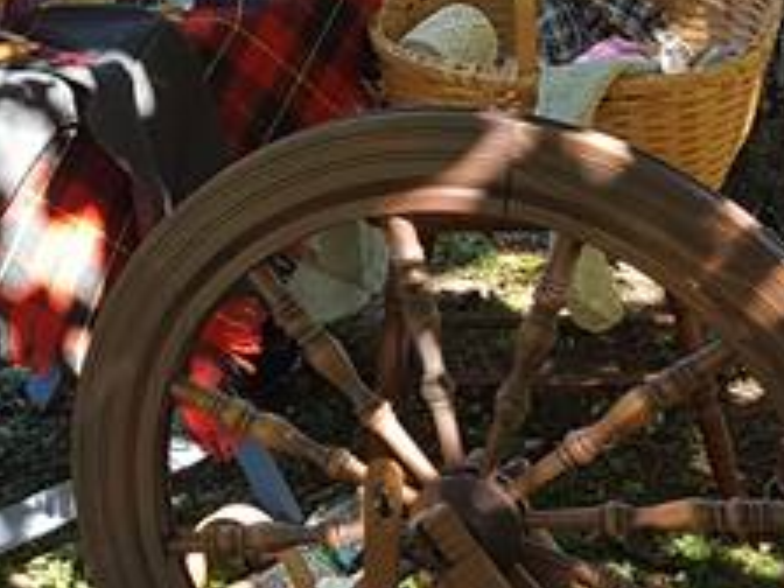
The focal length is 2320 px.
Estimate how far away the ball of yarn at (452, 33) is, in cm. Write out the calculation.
Edge pixels: (402, 38), (500, 38)
Physical size ≈ 12.1 cm
Apparent size = 500 - 402 = 98 px
Depth = focal length * physical size / apparent size = 2320 * 12.1 / 98 = 286.4 cm
